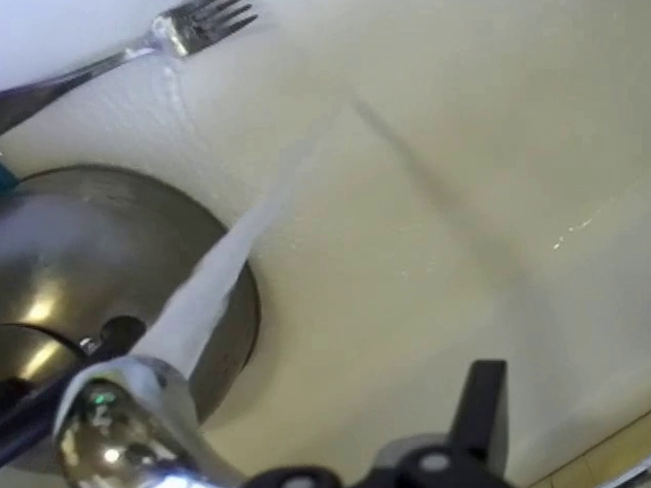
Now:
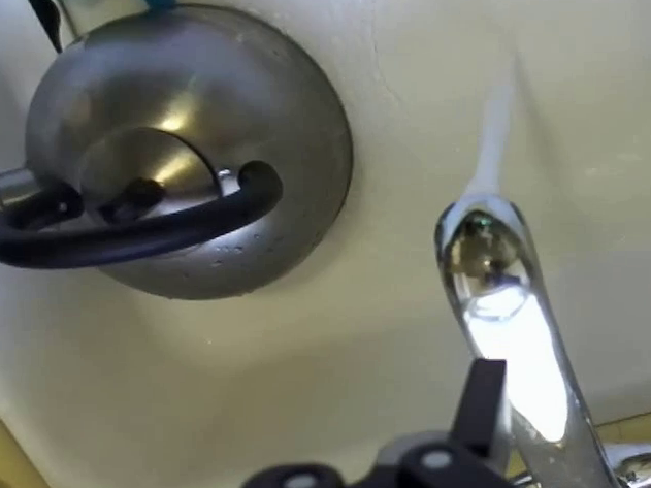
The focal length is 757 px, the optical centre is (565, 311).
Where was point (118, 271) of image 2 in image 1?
[35, 470]
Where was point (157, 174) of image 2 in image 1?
[21, 369]
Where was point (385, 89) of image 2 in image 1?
[250, 186]
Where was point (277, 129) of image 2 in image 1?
[139, 273]
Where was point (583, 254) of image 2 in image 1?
[518, 277]
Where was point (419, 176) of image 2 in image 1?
[322, 259]
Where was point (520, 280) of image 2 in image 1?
[164, 459]
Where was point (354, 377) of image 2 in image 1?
hidden
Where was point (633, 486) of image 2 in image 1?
out of view
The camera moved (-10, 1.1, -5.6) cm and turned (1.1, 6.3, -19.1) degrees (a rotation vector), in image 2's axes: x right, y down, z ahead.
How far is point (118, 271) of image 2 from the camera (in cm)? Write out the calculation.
Same point in image 1: (35, 470)
Lens distortion: small
With the camera's turn undone = (35, 470) rotated by (-1.1, -6.3, 19.1) degrees = (-129, 286)
Parallax in x = -129 - 118 = -247 px
Pixels from centre = -129 - 565 = -694 px
Depth = (focal length * move right - pixels from centre * move ahead) / parallax = (757 * (-10) - (-694) * (-5.6)) / (-247) = (-7570 - 3886.4) / (-247) = -11456.4 / (-247) = 46.4 cm
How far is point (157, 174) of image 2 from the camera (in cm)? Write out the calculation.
Same point in image 1: (21, 369)
Lens distortion: small
With the camera's turn undone = (21, 369) rotated by (-1.1, -6.3, 19.1) degrees = (-105, 177)
Parallax in x = -105 - 157 = -262 px
Pixels from centre = -105 - 565 = -670 px
Depth = (focal length * move right - pixels from centre * move ahead) / parallax = (757 * (-10) - (-670) * (-5.6)) / (-262) = (-7570 - 3752) / (-262) = -11322 / (-262) = 43.2 cm
